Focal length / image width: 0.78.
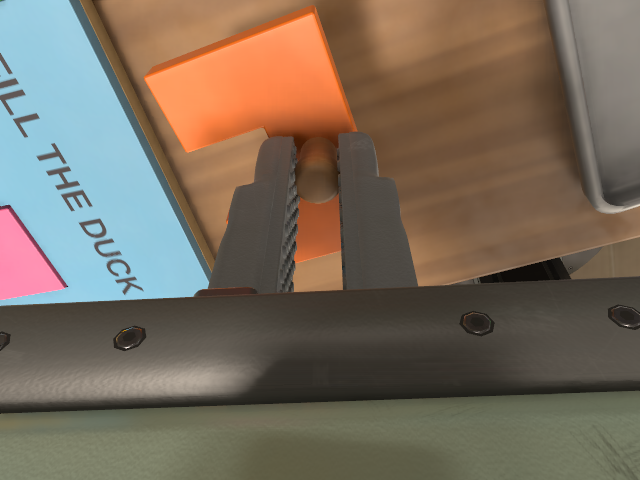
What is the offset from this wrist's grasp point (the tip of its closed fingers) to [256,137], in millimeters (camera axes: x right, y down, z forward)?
(-31, -25, 84)

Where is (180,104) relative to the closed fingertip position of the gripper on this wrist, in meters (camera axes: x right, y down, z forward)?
(-0.043, -0.017, -0.006)

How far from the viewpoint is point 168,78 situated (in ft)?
0.50

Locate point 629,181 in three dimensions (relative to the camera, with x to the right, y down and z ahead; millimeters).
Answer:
(150, -28, 243)

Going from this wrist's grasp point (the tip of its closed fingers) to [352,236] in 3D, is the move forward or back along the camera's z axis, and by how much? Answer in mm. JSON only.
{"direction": "back", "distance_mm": 50}

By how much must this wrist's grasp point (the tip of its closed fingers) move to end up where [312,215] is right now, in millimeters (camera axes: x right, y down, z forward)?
(-2, 16, 18)

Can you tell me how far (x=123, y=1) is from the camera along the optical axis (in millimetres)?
213

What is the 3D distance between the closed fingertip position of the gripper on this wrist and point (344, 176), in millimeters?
30

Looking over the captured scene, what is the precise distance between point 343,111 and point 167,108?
0.06 m

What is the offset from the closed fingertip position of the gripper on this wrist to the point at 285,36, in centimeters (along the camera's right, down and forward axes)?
(-0.9, -3.3, -1.9)

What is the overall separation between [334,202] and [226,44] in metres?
0.06

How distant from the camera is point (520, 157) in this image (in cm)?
24.5

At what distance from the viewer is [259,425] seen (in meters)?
0.06

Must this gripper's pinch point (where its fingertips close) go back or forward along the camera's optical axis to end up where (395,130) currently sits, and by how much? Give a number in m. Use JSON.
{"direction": "forward", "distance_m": 0.078}

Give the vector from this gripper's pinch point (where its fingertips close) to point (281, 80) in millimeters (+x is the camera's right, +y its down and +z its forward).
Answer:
(-11, -23, -11)

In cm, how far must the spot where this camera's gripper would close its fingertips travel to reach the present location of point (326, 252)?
4.1

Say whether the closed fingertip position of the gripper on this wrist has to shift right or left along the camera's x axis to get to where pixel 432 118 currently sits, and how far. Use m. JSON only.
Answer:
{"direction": "right", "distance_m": 0.054}

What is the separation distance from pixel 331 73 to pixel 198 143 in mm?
49

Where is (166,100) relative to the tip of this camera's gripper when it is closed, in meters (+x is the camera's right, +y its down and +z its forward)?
(-0.047, -0.018, -0.007)

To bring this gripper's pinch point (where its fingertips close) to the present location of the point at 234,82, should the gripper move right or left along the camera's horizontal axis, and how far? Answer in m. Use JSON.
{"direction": "left", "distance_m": 0.025}
